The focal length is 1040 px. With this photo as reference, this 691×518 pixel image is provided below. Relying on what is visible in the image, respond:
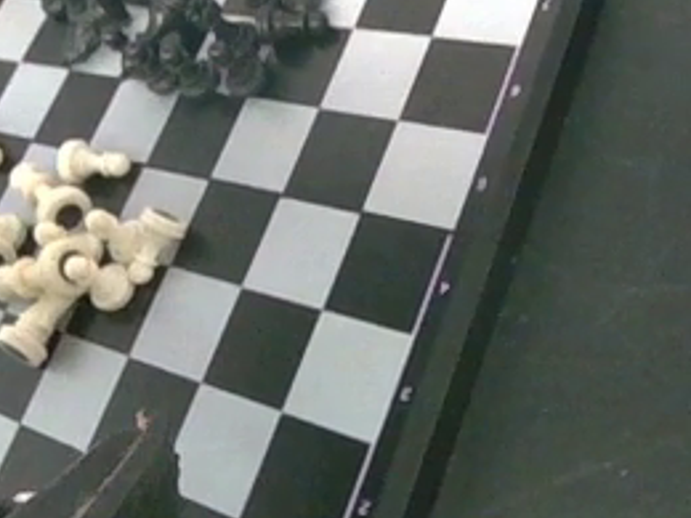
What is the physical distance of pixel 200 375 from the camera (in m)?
0.33

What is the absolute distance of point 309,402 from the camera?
0.31 metres

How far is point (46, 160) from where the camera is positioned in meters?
0.40

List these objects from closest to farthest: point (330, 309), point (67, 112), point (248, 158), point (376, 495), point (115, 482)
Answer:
point (115, 482) → point (376, 495) → point (330, 309) → point (248, 158) → point (67, 112)

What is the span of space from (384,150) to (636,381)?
10.5 centimetres

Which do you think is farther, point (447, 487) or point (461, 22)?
point (461, 22)

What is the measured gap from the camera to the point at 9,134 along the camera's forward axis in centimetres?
41.7

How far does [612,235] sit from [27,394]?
0.20m

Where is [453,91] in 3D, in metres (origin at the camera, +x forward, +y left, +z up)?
(0.322, -0.034, 0.053)

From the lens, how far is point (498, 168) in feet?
1.00

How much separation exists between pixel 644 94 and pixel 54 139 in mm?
223

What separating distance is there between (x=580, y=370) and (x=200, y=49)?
7.35 inches

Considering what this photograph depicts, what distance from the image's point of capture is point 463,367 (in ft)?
0.96

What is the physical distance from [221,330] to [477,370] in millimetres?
82

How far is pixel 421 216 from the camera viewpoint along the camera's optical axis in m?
0.31

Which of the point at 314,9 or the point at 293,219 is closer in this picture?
the point at 293,219

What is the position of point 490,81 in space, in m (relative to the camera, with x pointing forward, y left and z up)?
(0.317, -0.045, 0.055)

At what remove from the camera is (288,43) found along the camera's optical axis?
0.36m

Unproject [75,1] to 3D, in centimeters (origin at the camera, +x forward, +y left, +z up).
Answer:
(41.6, 10.9, 10.4)

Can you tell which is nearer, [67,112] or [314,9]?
[314,9]

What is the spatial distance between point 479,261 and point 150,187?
0.13 metres

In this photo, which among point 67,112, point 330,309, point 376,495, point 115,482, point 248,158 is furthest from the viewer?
point 67,112

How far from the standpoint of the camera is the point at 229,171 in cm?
35.3
